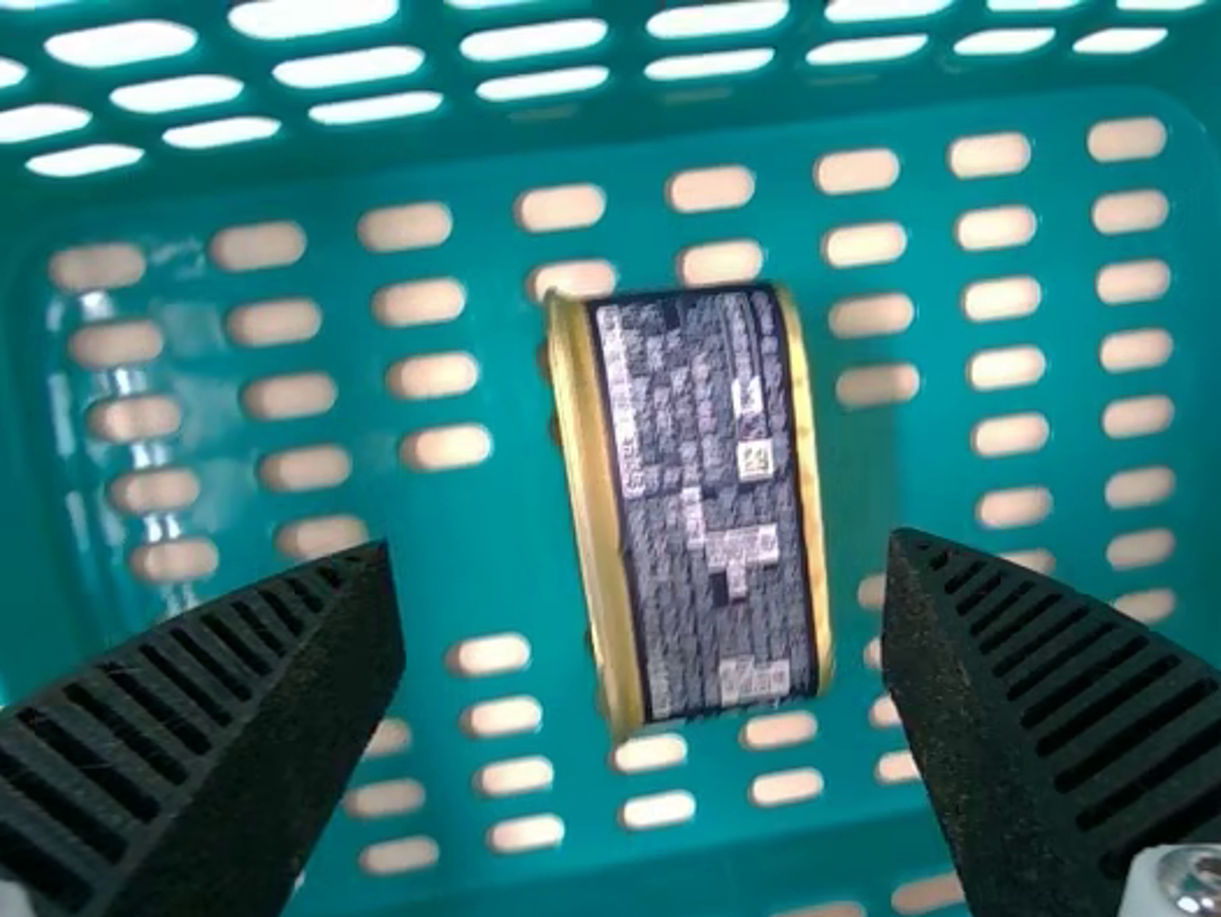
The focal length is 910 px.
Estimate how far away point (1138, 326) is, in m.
0.24
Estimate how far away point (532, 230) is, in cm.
22.0
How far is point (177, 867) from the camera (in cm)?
8.0
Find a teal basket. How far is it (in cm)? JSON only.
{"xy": [1099, 249], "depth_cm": 23.7}
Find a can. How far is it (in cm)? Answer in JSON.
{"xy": [681, 384], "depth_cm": 18.2}
